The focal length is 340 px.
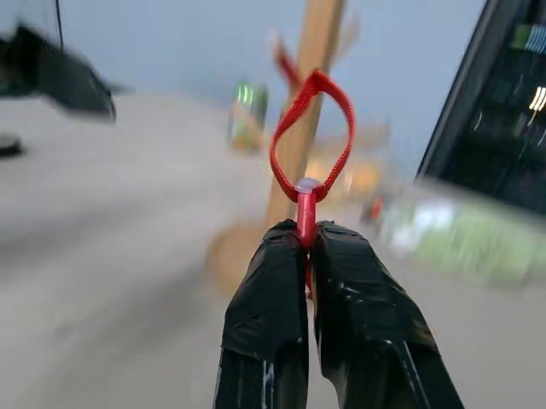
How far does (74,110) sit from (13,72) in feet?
0.14

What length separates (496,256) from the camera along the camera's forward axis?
1.220 feet

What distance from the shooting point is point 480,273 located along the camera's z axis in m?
0.36

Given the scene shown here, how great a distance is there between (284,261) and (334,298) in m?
0.01

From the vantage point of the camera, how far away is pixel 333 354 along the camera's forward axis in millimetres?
65

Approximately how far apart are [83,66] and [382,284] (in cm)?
17.7

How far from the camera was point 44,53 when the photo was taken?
175 mm

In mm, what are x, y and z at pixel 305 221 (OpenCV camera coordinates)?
(10, 5, 91)

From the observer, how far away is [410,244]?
391 mm

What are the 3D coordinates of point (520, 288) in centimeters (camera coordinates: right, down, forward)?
(26.5, 8.8, 34.8)

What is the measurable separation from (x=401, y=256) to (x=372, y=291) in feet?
1.10

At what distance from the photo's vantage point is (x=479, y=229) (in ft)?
1.31

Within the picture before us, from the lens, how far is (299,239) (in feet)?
0.28

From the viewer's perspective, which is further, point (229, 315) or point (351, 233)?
point (351, 233)

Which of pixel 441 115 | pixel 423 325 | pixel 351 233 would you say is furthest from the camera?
pixel 441 115

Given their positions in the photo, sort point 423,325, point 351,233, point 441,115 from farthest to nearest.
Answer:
point 441,115 > point 351,233 > point 423,325

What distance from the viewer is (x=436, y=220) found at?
16.17 inches

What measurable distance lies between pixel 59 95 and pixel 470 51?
0.89 meters

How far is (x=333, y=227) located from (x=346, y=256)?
16mm

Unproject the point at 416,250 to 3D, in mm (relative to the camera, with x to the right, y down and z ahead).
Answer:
(170, 53, 382)

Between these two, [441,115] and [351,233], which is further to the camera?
[441,115]

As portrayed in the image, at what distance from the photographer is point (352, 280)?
6.5cm
